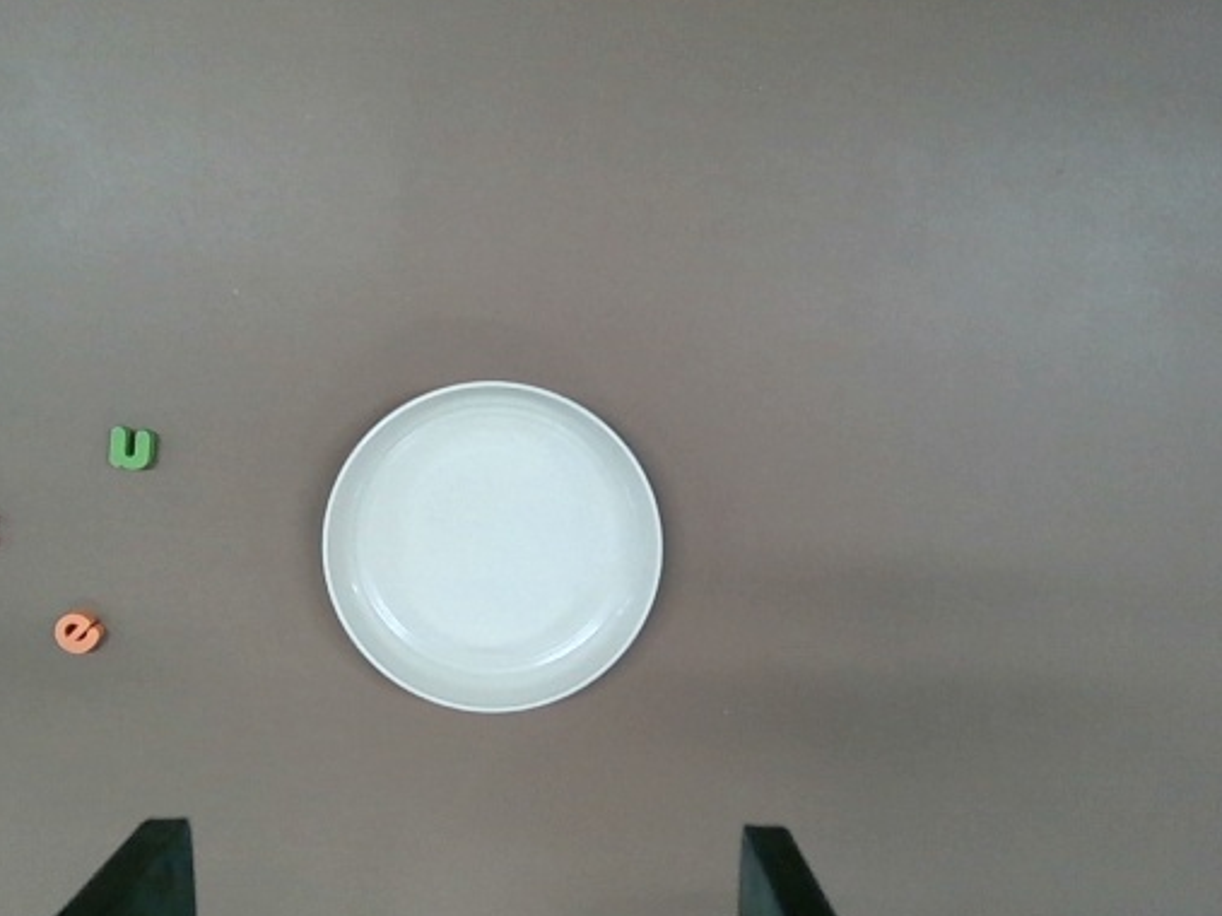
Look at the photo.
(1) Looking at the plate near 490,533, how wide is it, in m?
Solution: 0.198
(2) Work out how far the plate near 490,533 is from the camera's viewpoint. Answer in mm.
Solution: 564
